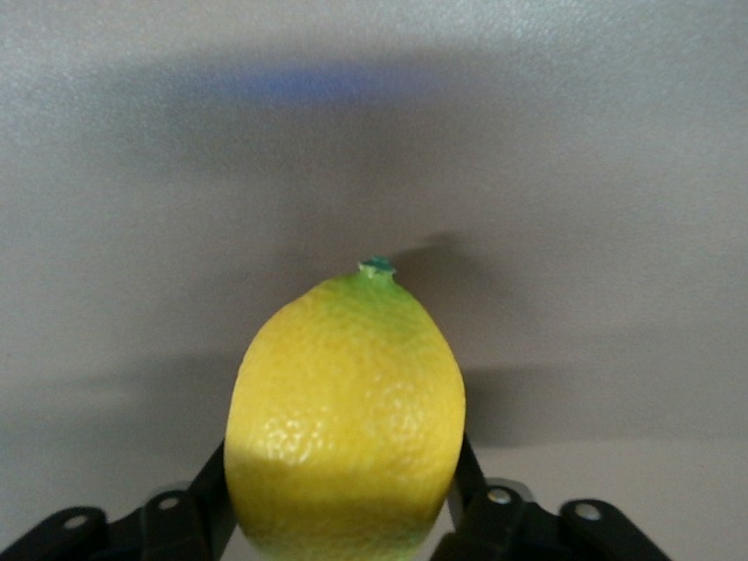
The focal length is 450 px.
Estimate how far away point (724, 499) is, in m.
0.17
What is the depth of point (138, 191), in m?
0.14
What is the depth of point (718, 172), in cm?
11.9
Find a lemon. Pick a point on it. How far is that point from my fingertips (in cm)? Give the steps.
Where the fingertips would meet: pixel (347, 447), depth ≈ 16.4 cm
Lemon: pixel (346, 423), depth ≈ 10.1 cm
Ahead = object depth - fingertip depth = 10.1 - 16.4 = -6.3 cm
Right of the fingertips ≈ 0.4 cm
Down from the fingertips ≈ -2.8 cm
Total distance = √(ahead² + right² + down²) = √((-6.3)² + 0.4² + (-2.8)²) = 6.9 cm
